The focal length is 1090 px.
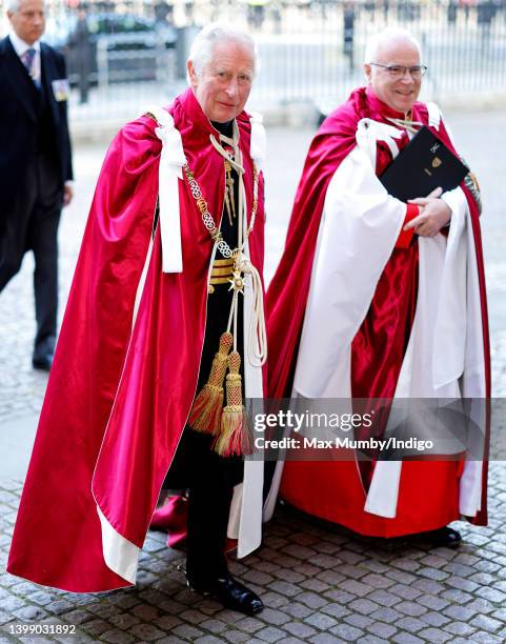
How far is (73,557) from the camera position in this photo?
3518 millimetres

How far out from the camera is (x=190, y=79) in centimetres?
343

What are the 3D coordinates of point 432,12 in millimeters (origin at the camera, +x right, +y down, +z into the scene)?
(2877, -4954, 17422)

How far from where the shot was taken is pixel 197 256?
3.43 metres

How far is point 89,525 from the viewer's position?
3.50 m

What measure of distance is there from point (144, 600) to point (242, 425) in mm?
707

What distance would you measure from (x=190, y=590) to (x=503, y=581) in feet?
3.61

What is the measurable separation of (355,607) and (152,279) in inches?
51.5

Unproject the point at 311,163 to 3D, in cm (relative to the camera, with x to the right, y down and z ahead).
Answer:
(23, -61, 416)

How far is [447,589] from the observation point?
379 cm

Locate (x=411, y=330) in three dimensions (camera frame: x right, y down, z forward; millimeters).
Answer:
(598, 34, 4102)

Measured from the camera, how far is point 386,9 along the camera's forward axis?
1698 cm

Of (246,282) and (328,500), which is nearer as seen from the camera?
(246,282)

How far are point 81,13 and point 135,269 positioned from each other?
11.9 m

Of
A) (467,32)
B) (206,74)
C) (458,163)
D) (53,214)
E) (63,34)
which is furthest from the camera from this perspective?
(467,32)

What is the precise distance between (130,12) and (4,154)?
33.0 feet

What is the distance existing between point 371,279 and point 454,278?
315mm

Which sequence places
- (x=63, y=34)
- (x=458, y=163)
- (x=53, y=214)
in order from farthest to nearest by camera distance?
(x=63, y=34) > (x=53, y=214) > (x=458, y=163)

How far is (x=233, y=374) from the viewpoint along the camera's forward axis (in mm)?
3531

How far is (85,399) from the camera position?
137 inches

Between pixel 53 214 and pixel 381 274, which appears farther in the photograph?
pixel 53 214

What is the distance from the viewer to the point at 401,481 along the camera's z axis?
4.11 meters

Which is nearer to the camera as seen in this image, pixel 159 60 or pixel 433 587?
pixel 433 587
